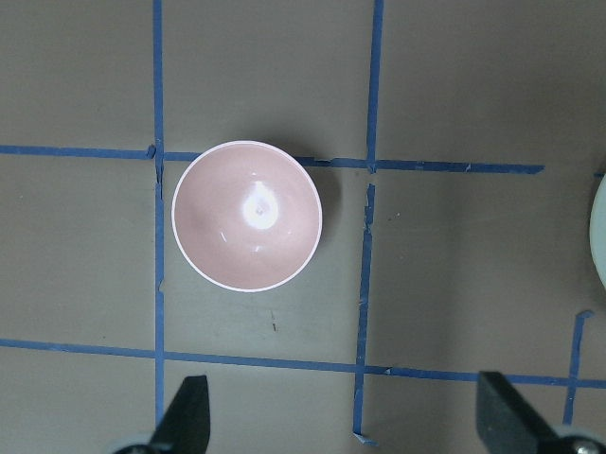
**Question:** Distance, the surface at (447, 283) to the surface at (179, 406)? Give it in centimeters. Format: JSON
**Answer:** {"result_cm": 41.4}

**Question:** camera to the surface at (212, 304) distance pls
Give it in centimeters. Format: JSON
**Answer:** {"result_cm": 51.5}

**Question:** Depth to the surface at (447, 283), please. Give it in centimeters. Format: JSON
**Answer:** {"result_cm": 49.1}

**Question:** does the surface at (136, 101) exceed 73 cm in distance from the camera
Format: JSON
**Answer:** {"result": false}

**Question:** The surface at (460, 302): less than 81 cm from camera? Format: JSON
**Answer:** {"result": true}

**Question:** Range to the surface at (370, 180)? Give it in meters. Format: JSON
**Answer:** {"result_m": 0.483}

